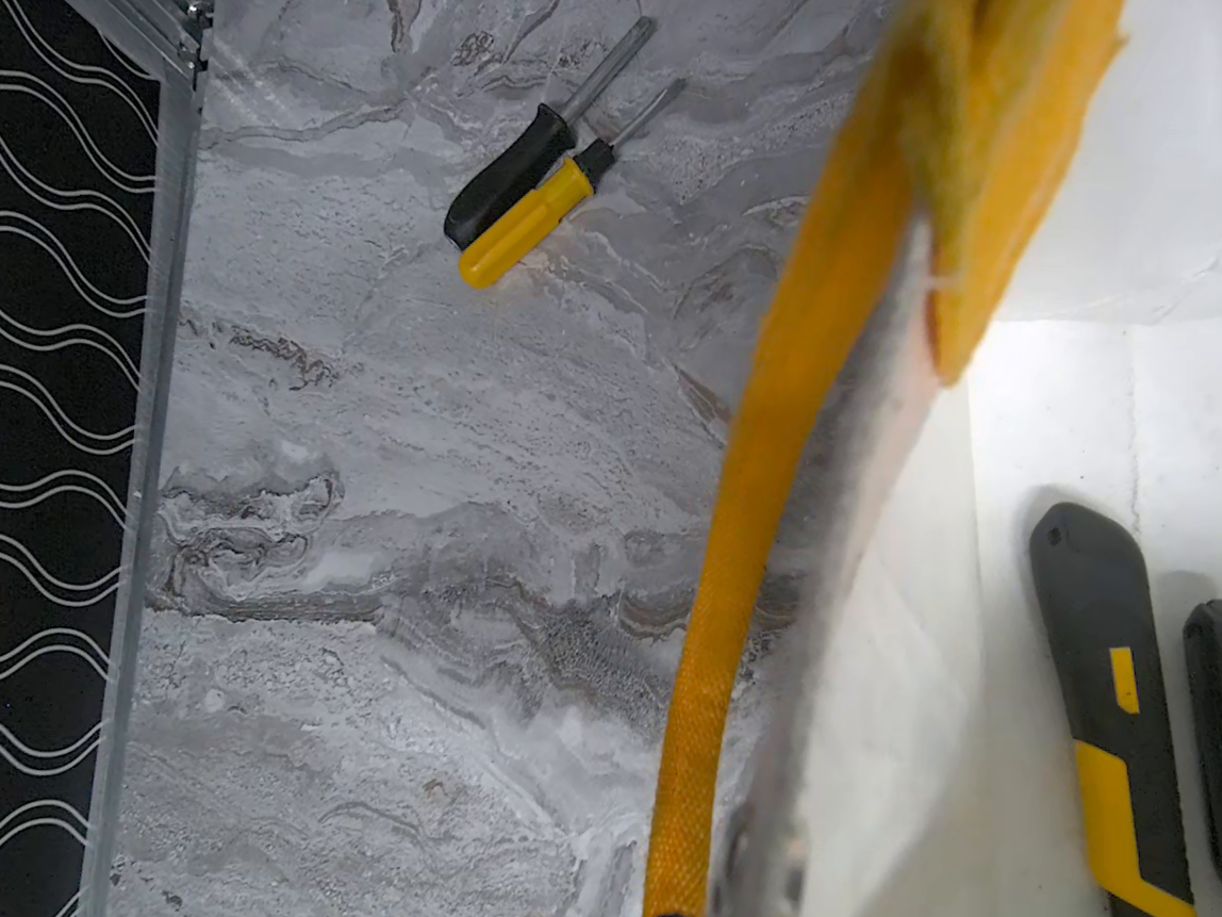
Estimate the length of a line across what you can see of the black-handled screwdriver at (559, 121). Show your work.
Real span ≈ 14.8 cm
Edge pixels: (450, 241), (654, 20)
Span in the image = √((654 - 450)² + (241 - 20)²) = 301 px
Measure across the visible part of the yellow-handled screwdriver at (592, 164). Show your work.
Real span ≈ 14.2 cm
Edge pixels: (464, 280), (685, 81)
Span in the image = √((685 - 464)² + (280 - 81)²) = 297 px
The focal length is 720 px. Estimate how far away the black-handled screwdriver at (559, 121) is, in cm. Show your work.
Distance from the camera = focal length · real span / span in the image = 720 · 14.8 / 301 = 35.4 cm
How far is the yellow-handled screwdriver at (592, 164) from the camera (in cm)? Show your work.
Distance from the camera = focal length · real span / span in the image = 720 · 14.2 / 297 = 34.4 cm
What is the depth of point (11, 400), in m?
0.367
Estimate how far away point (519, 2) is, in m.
0.383
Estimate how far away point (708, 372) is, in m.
0.320
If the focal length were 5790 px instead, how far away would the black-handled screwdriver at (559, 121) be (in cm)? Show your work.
Distance from the camera = focal length · real span / span in the image = 5790 · 14.8 / 301 = 284.7 cm
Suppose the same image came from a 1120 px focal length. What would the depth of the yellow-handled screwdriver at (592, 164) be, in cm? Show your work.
Distance from the camera = focal length · real span / span in the image = 1120 · 14.2 / 297 = 53.5 cm
